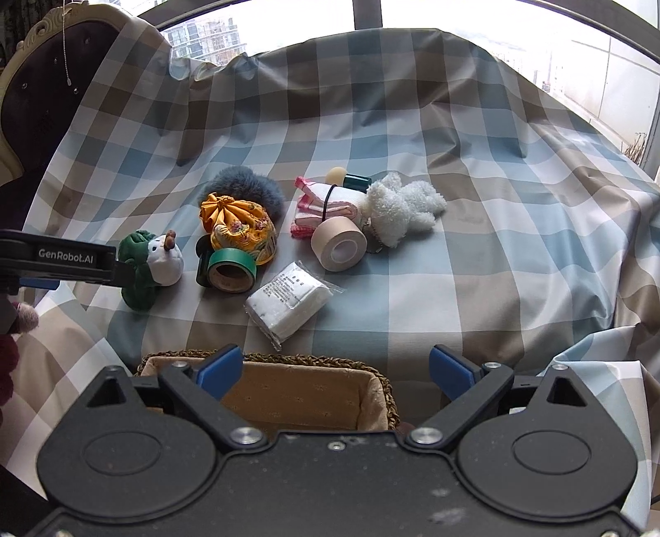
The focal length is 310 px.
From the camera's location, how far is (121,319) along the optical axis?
0.954ft

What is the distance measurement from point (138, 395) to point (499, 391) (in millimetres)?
106

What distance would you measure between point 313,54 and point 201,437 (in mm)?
638

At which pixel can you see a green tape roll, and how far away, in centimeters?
[231,271], 28.6 centimeters

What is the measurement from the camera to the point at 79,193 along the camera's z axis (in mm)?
471

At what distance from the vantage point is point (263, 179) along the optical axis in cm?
33.5

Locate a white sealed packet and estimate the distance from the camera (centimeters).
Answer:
(289, 304), 24.7 centimeters

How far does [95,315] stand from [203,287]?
0.163m

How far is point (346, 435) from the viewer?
0.202 ft

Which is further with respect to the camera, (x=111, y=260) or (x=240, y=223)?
(x=240, y=223)

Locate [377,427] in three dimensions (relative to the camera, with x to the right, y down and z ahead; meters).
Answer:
(0.029, 0.111, 0.200)

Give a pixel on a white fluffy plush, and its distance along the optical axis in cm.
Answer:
(404, 211), 29.9 cm

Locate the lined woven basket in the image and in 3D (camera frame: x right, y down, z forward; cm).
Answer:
[297,397], at (-3.4, 10.8, 25.2)

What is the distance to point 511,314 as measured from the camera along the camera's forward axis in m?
0.245

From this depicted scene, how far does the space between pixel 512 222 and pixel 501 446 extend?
13.26 inches

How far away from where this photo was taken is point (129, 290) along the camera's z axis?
276 millimetres

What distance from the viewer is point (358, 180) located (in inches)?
14.42

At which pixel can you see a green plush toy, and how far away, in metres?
(151,264), 0.273 metres

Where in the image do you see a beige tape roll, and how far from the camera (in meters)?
(338, 246), 0.280 meters

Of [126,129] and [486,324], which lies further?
[126,129]

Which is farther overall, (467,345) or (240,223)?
(240,223)

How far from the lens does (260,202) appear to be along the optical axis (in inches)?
13.10

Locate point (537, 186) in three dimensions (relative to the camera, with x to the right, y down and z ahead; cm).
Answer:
(29.7, -12.6, 37.4)
